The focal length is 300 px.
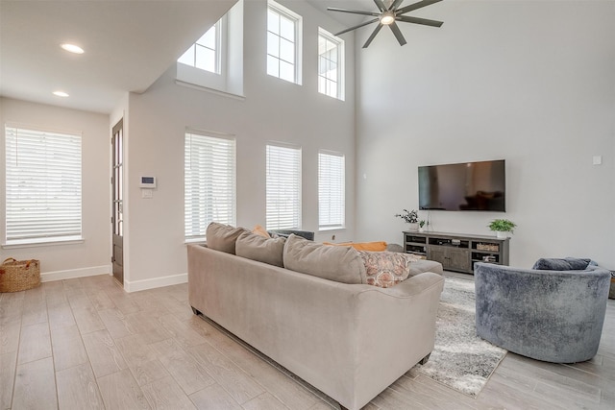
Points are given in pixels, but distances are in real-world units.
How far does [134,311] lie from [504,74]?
20.2 feet

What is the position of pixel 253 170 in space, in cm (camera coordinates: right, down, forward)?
(-92, -59, 505)

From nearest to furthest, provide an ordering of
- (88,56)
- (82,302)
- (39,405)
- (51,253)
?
(39,405)
(88,56)
(82,302)
(51,253)

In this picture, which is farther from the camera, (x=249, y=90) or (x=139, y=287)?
(x=249, y=90)

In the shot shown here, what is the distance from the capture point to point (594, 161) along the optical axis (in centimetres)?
401

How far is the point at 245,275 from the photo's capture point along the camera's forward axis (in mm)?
2232

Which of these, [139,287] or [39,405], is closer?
[39,405]

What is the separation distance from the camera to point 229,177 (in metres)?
4.83

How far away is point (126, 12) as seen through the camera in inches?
83.4

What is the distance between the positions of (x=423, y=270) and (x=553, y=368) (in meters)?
1.06

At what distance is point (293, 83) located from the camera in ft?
18.7

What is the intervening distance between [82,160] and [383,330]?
502cm

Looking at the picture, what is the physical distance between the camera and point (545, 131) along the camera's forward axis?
173 inches

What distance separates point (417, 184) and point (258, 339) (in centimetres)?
460

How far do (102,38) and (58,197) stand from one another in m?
2.97

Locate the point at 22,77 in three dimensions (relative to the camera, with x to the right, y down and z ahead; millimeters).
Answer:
(-3145, -1411, 3297)

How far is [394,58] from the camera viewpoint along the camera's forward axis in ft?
20.1

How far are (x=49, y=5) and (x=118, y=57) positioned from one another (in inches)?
31.0

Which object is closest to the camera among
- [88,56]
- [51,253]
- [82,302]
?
[88,56]

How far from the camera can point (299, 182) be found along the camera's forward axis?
19.1 feet

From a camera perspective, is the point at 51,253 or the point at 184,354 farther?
the point at 51,253

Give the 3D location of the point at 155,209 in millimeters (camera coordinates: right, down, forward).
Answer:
(-2062, 65, 4043)

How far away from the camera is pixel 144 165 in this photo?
3943 millimetres
